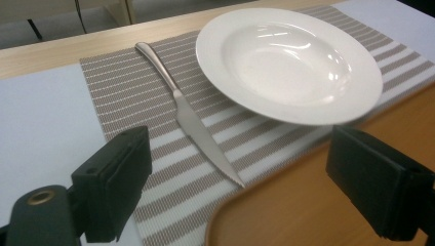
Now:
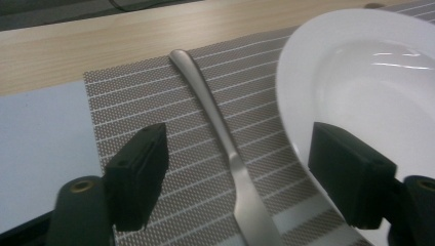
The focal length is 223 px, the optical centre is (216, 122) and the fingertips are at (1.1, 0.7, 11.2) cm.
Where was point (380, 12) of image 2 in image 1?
[260, 9]
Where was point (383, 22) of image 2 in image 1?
[263, 14]
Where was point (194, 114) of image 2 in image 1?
[152, 75]
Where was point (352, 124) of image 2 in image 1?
[253, 70]
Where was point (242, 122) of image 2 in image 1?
[183, 77]
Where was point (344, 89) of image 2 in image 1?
[247, 55]
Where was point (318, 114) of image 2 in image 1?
[227, 67]
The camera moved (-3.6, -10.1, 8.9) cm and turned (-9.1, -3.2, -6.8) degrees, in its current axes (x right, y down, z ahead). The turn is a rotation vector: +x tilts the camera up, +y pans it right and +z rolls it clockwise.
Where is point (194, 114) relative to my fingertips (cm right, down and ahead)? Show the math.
Same point in image 1: (152, 75)
Lens distortion: small
Corrected for the turn = (152, 75) rotated by (9.1, 3.2, 6.8) degrees = (171, 30)
Shift in y = 30 - 114 = -84 px
Pixels from centre = 30 - 122 = -92 px
Depth = (focal length * move down - pixels from centre * move ahead) / shift = (223 * (-10.1) - (-92) * 8.9) / (-84) = (-2252.3 - (-818.8)) / (-84) = -1433.5 / (-84) = 17.1 cm
Right of the camera = (x - centre x) * depth / focal length = (194 - 216) * 17.1 / 223 = -1.7 cm
Down from the camera = (y - centre y) * depth / focal length = (114 - 122) * 17.1 / 223 = -0.6 cm
From the fingertips = (right, down, depth) - fingertips = (-1.7, -0.6, 17.1) - (1.1, 0.7, 11.2) = (-2.8, -1.3, 5.9) cm
Is that point where the fingertips would close? no
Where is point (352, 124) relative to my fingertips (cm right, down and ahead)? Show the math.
Same point in image 1: (253, 70)
Lens distortion: small
Corrected for the turn = (253, 70) rotated by (9.1, 3.2, 6.8) degrees = (277, 36)
Shift in y = 36 - 124 = -88 px
Pixels from centre = 36 - 122 = -86 px
Depth = (focal length * move down - pixels from centre * move ahead) / shift = (223 * (-10.1) - (-86) * 8.9) / (-88) = (-2252.3 - (-765.4)) / (-88) = -1486.9 / (-88) = 16.9 cm
Right of the camera = (x - centre x) * depth / focal length = (352 - 216) * 16.9 / 223 = 10.3 cm
Down from the camera = (y - centre y) * depth / focal length = (124 - 122) * 16.9 / 223 = 0.2 cm
From the fingertips = (right, down, depth) - fingertips = (10.3, 0.2, 16.9) - (1.1, 0.7, 11.2) = (9.2, -0.5, 5.7) cm
Is that point where the fingertips would close? no
